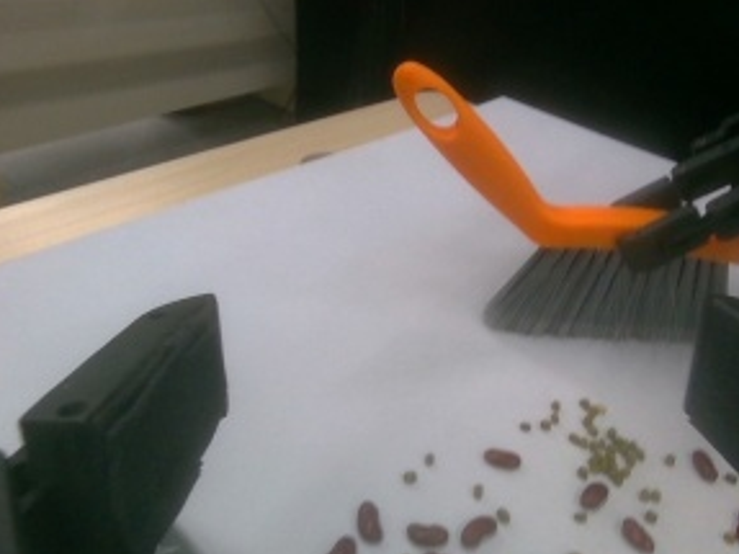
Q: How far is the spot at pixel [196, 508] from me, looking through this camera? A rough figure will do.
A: 221 mm
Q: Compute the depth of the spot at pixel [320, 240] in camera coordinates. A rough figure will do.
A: 377 mm
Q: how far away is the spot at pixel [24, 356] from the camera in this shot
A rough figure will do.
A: 279 mm
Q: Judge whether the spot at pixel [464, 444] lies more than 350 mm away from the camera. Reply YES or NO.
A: NO
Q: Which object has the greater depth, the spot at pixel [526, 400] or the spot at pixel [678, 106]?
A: the spot at pixel [678, 106]
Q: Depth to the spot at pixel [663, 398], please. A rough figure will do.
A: 283 mm
